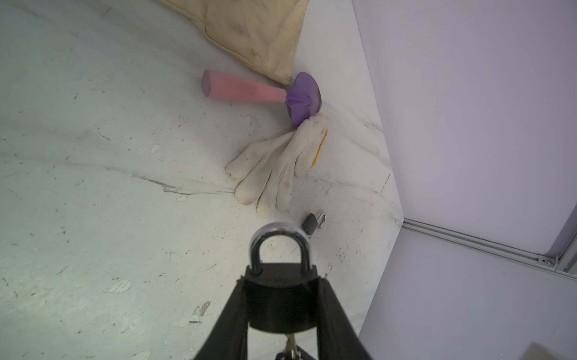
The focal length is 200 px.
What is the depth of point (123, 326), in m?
0.202
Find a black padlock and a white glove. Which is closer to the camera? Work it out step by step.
Black padlock: at (281, 286), depth ≈ 8.1 cm
White glove: at (271, 160), depth ≈ 28.5 cm
Compare the depths: 8.1 < 28.5
Closer: black padlock
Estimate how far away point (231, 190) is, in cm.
26.4
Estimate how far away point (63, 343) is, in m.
0.174
